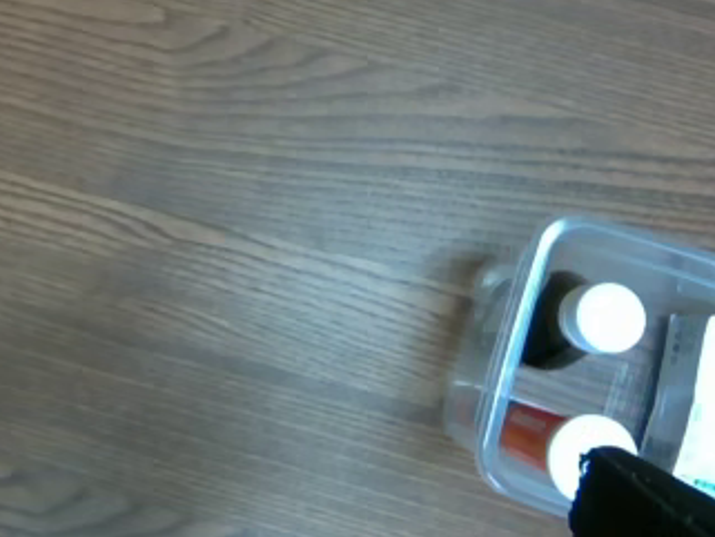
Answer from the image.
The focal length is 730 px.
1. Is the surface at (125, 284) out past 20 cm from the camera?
yep
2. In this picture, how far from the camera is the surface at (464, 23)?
around 45.6 cm
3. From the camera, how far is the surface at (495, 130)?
around 45.5 cm
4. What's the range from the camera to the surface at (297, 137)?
around 43.1 cm
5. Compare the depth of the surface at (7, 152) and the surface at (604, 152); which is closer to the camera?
the surface at (7, 152)
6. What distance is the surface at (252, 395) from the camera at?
around 41.7 cm
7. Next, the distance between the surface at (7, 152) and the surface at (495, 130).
around 29.4 cm
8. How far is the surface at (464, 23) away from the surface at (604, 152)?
around 11.6 cm
